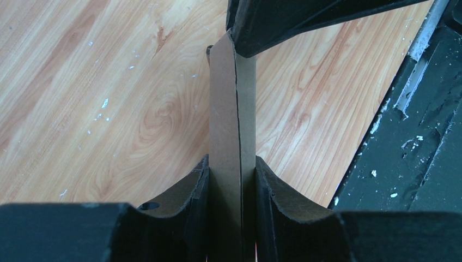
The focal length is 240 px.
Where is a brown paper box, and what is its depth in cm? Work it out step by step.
Pixel: (233, 68)
Opposite edges: (210, 146), (255, 147)
Size in pixels = √((255 − 210)² + (147 − 146)²) = 45 px
Physical size ≈ 2.3 cm
Depth = focal length × physical size / size in pixels = 240 × 2.3 / 45 = 12.3 cm
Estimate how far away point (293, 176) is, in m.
0.21
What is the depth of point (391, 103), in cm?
22.0
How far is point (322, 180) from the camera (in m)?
0.21
